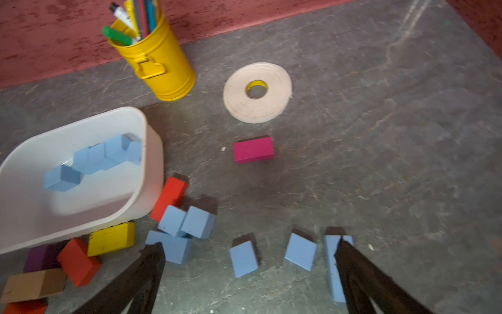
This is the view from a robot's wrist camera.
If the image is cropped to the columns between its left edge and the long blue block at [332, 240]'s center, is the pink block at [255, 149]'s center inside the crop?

yes

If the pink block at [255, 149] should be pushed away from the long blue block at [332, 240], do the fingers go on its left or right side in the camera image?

right

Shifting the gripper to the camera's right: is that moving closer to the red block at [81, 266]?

no

